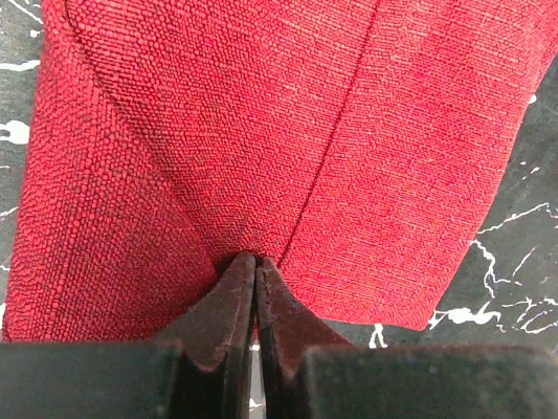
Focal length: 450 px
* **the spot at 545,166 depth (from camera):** 18.8 centimeters
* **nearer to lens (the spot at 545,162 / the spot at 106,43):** the spot at 106,43
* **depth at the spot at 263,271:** 12.6 centimeters
